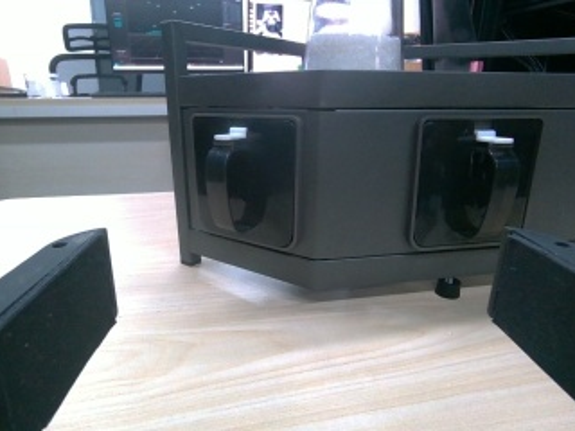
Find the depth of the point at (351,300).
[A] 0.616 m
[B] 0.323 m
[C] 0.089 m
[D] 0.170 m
[D]
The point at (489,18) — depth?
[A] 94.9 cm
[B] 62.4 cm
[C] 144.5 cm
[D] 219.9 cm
[C]
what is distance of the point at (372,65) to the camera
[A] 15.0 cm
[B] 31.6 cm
[A]
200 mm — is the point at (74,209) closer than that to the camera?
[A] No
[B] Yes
[A]
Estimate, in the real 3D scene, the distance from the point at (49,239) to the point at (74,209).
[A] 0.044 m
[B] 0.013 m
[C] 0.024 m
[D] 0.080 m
[D]
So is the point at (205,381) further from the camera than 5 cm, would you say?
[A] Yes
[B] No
[A]
